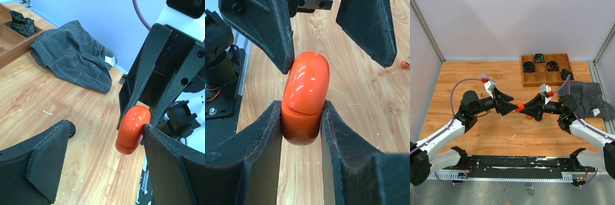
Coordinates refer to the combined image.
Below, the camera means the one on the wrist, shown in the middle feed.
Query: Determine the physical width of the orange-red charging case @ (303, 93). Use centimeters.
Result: Something like 2.0 centimeters.
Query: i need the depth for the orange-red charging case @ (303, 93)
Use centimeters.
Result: I'd estimate 12.0 centimeters.
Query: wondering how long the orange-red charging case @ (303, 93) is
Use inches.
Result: 1.8 inches end to end.
